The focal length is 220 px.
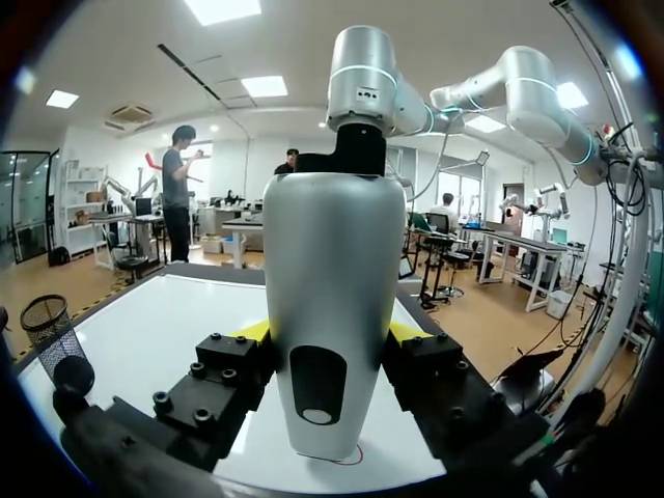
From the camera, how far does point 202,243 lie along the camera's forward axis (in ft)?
11.437

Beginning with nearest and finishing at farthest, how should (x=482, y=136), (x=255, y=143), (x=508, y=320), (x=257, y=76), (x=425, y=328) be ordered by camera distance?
(x=425, y=328), (x=508, y=320), (x=257, y=76), (x=482, y=136), (x=255, y=143)

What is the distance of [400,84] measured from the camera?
0.273 metres

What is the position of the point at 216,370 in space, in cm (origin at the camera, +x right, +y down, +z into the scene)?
(-4.5, 5.0, 6.6)

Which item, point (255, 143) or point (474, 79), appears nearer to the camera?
point (474, 79)

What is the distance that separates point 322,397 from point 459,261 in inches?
105.51

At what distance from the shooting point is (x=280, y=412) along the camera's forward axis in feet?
0.521

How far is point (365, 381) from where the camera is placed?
87 millimetres

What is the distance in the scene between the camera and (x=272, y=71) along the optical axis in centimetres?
209.4

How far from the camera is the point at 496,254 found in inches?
172.38

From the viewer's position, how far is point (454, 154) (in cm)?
478.2

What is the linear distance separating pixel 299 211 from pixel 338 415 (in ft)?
0.317

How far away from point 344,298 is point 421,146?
5729 millimetres

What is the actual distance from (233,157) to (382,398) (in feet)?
18.377

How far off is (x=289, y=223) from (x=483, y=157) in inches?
181.06

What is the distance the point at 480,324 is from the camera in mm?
1609

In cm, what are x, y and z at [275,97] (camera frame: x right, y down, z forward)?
(-90.6, -233.8, 288.8)

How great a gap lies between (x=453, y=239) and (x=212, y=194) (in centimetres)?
519.8

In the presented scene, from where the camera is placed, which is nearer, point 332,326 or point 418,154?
point 332,326

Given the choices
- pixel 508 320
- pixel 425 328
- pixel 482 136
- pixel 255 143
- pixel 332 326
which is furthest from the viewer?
pixel 255 143

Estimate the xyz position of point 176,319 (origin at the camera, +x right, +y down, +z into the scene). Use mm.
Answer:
(-257, 128, 281)

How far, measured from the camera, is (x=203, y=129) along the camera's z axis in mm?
3738
